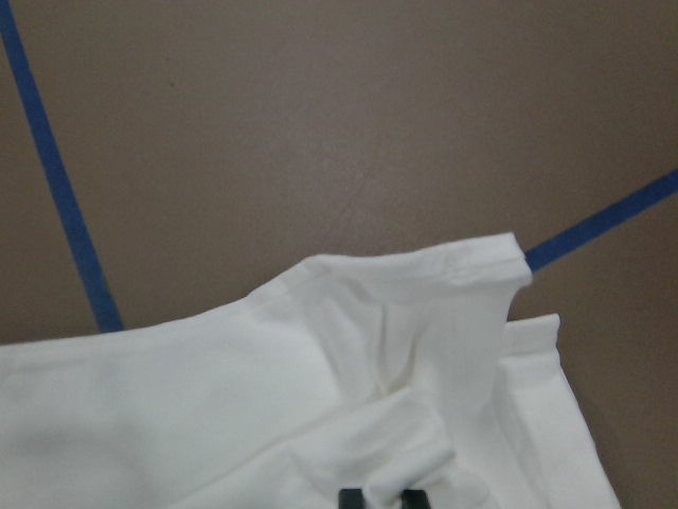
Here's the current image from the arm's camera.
Determine whether the surface at (x=405, y=145) is positioned at a distance of less than 6 inches from the camera.
Nope.

The surface at (x=136, y=58) is less than 8 inches from camera, true?
Nope.

which one is more distant the surface at (x=570, y=34) or the surface at (x=399, y=474)
The surface at (x=570, y=34).

what is distance of the surface at (x=512, y=375) to the camera
7.7 inches.

